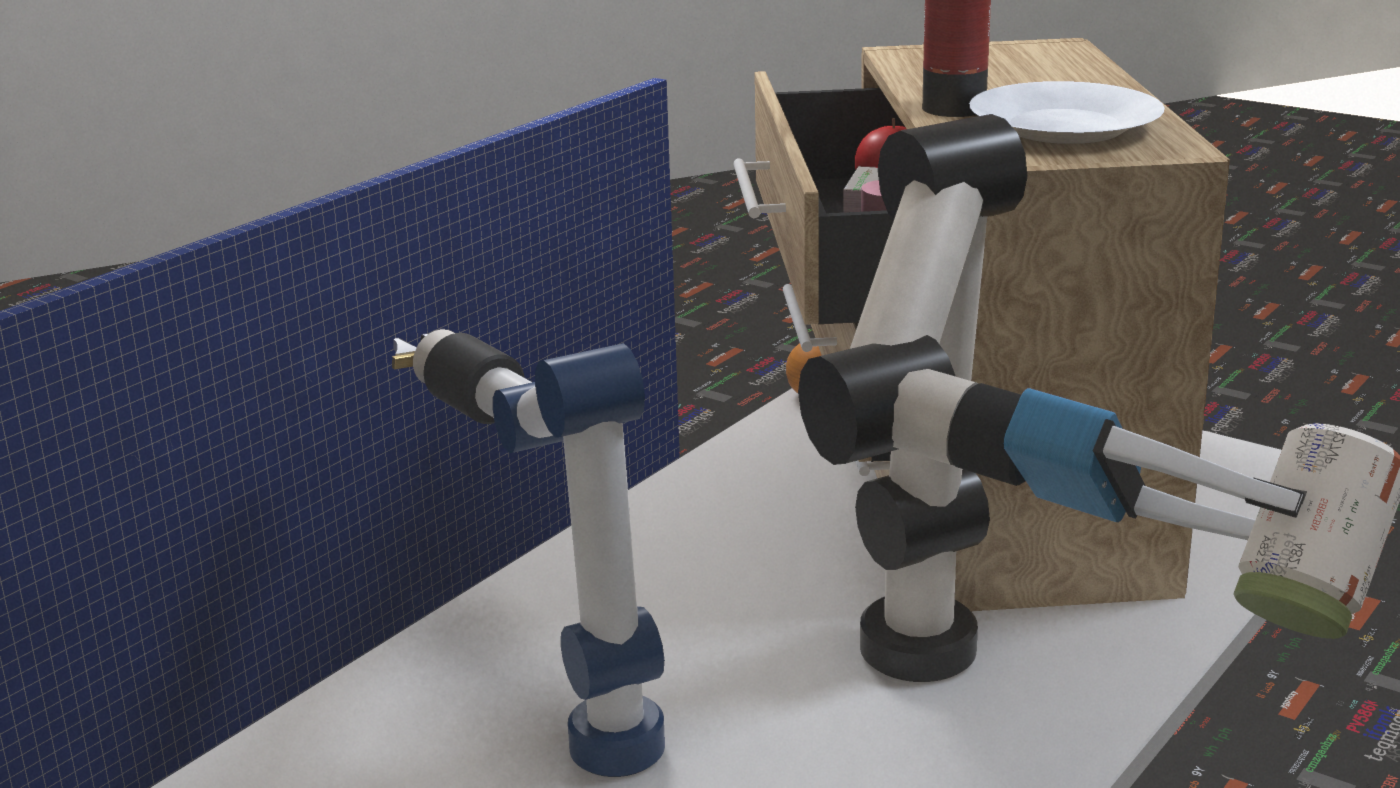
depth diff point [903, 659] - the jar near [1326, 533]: 0.5 m
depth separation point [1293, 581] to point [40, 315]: 0.5 m
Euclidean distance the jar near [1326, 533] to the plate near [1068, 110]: 0.7 m
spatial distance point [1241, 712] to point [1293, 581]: 1.9 m
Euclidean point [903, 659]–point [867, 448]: 0.4 m
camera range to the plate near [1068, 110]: 1.6 m
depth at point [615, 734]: 1.4 m
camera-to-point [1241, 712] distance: 2.9 m
